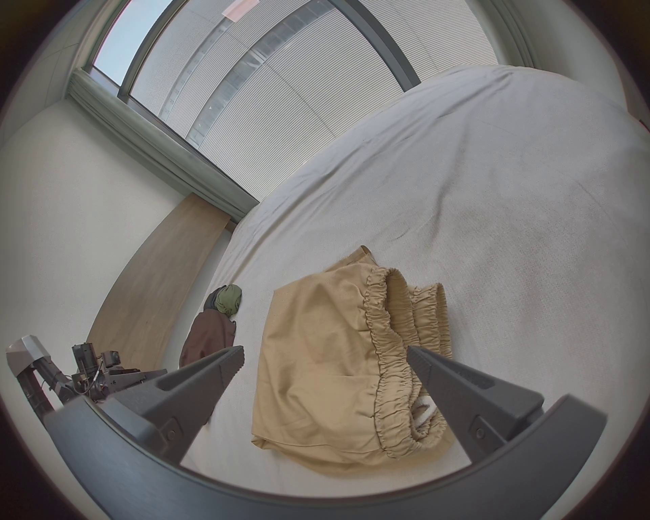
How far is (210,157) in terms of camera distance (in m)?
1.085

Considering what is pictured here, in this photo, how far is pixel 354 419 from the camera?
0.104 m

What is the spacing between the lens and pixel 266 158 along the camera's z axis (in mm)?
1130

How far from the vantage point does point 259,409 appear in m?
0.176

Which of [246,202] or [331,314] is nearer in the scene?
[331,314]

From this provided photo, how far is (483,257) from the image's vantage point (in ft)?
0.479

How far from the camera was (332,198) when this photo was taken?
1.476 ft

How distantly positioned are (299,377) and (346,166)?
56.4 centimetres

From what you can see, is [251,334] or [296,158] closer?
[251,334]

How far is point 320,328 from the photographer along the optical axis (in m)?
0.205

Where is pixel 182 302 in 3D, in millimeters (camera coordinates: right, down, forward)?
(-803, 239, 809)

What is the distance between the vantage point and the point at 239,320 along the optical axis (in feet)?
1.452

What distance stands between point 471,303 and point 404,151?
14.50 inches

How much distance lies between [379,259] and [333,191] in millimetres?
301

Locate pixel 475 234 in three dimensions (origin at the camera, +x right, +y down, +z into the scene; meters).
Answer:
(0.174, -0.029, 0.162)

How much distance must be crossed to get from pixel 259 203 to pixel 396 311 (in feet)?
4.319

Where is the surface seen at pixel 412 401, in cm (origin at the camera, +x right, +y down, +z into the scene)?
(6.3, 10.2, 9.7)

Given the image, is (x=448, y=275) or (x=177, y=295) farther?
(x=177, y=295)

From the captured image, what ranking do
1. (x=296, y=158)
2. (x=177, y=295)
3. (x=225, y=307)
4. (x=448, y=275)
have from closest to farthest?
(x=448, y=275), (x=225, y=307), (x=177, y=295), (x=296, y=158)

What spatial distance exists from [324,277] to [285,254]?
0.257 metres

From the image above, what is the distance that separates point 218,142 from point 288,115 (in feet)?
1.816

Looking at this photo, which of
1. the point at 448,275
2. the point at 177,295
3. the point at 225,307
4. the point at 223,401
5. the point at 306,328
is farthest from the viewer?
the point at 177,295

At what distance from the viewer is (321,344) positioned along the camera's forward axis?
0.196 meters
